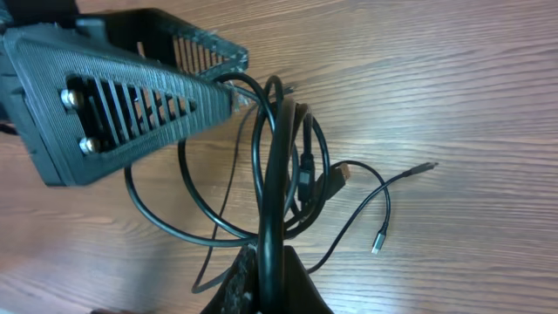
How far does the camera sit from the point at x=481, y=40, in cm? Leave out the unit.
37.5
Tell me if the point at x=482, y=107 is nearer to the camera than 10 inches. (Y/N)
N
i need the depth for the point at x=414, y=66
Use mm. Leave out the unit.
403
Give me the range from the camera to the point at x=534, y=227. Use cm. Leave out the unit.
35.0
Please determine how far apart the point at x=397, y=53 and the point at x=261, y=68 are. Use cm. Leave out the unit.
21.6
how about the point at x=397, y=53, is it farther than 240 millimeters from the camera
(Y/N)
Y
